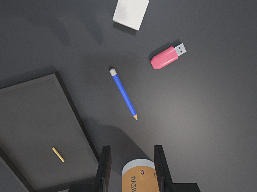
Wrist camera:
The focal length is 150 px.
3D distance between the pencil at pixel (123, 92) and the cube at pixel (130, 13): 98 millimeters
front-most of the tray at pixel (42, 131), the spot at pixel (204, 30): The spot at pixel (204, 30)
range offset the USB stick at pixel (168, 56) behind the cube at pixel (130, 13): 36 millimeters
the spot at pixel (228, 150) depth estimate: 267 millimeters
